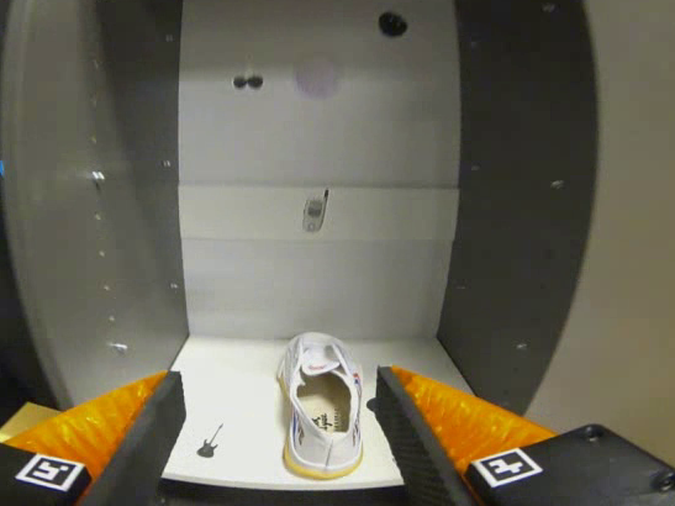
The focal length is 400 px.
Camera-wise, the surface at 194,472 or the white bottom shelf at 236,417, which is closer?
The surface at 194,472 is in front.

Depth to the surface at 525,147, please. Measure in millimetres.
Looks like 316 mm.

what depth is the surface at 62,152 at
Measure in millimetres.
Close to 202 mm.

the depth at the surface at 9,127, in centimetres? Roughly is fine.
It's 15 cm away.

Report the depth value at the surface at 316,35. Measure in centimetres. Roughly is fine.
Depth: 41 cm.

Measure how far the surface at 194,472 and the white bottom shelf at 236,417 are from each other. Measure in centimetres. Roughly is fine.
roughly 9 cm

